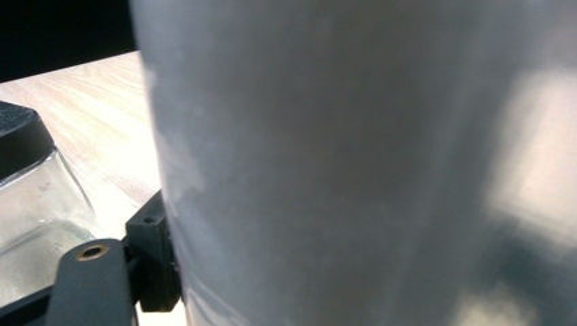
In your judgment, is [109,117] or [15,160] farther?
[109,117]

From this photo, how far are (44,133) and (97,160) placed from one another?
0.452 ft

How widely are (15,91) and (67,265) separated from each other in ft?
1.57

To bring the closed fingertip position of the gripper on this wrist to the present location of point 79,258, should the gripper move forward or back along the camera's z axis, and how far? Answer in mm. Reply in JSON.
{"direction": "back", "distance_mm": 53}

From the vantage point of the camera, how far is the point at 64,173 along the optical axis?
0.13m

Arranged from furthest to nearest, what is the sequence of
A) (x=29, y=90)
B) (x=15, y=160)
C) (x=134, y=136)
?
(x=29, y=90)
(x=134, y=136)
(x=15, y=160)

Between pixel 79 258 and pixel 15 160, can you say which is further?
pixel 15 160

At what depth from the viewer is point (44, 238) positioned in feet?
0.43

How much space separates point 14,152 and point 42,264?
0.06 metres

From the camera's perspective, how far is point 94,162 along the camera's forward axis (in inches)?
9.59

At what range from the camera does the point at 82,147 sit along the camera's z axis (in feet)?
0.87

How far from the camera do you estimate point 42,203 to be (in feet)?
0.41

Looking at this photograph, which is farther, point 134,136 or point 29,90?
point 29,90

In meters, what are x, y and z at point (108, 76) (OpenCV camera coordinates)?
(-0.256, -0.123, 0.419)

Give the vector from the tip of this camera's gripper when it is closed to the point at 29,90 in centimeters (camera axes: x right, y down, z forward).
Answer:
(-35.5, -10.4, 28.1)

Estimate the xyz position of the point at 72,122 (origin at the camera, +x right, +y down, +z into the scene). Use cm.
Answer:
(-22.5, -4.2, 30.6)

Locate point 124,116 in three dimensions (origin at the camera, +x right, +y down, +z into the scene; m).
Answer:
(-0.173, -0.050, 0.312)

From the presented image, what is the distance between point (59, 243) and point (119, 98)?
26.0 centimetres

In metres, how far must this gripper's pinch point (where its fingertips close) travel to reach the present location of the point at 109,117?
0.29

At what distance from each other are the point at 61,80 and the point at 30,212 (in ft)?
1.29

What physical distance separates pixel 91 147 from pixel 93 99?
0.407ft

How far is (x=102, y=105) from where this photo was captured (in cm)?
34.0

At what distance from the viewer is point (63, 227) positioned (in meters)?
0.14

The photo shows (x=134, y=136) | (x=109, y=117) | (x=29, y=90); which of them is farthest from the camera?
(x=29, y=90)

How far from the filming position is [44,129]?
121 mm

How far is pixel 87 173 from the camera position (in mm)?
231
